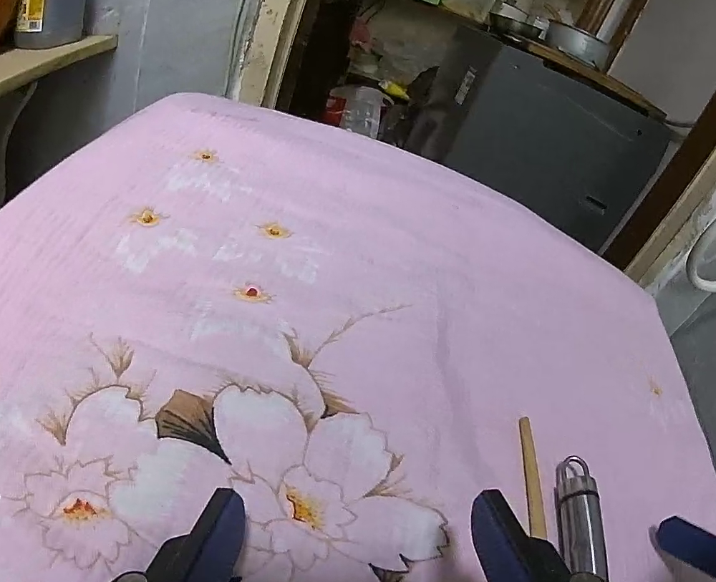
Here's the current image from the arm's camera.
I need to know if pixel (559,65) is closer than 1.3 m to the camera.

Yes

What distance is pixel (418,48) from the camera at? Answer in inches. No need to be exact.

64 in

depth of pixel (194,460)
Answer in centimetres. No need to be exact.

13 cm

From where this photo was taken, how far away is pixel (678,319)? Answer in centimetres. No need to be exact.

67 cm

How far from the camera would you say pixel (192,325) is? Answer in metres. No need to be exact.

0.17 m

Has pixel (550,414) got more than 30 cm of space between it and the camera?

No

